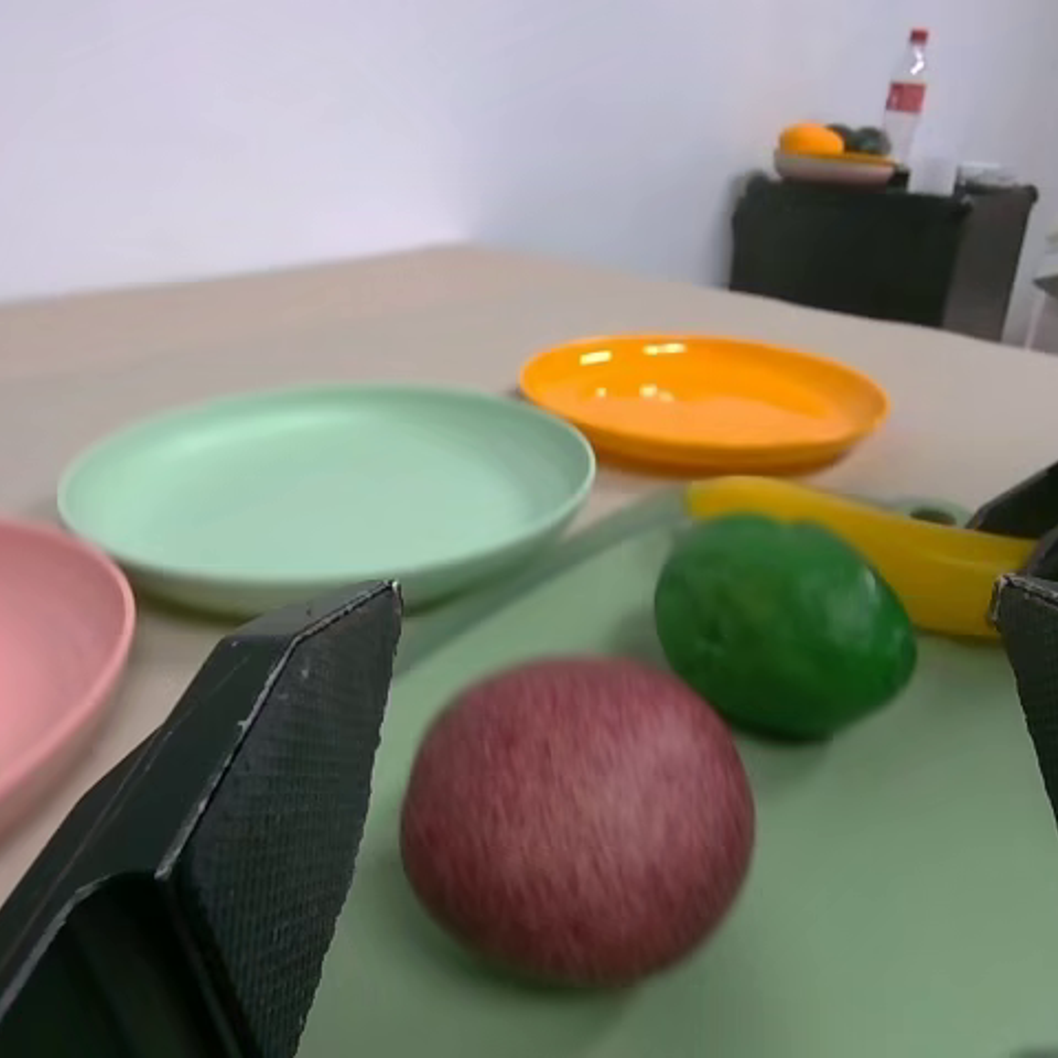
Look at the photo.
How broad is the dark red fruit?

approximately 6.1 cm

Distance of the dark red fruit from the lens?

approximately 13.7 cm

